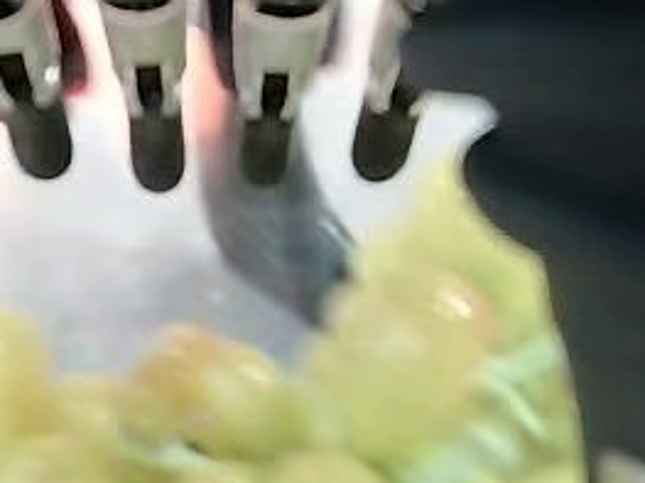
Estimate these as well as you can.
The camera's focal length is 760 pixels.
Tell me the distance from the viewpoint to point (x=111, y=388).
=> 126 mm.
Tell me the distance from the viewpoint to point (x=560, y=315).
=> 64 mm.
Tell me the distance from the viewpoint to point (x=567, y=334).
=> 63 mm.
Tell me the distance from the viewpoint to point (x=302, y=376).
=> 133 mm.
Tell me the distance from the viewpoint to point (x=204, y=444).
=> 120 mm.
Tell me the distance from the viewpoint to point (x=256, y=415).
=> 123 mm.
